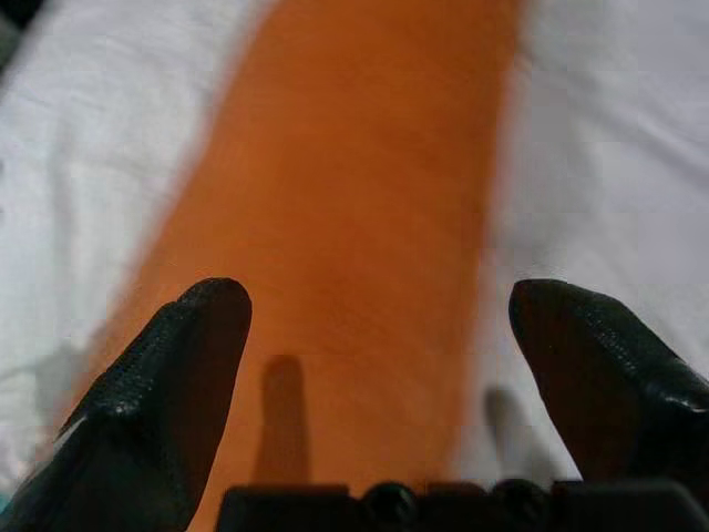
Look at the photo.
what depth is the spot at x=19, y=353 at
39.0 centimeters.
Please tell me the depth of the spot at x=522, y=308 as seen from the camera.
10.3 centimeters.
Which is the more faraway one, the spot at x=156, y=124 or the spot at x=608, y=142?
The spot at x=156, y=124.
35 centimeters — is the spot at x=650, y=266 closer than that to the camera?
Yep.
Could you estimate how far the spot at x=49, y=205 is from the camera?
46.6 centimeters.
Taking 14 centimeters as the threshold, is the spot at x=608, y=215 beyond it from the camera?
Yep.
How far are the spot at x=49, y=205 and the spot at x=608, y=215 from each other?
50.9 centimeters.
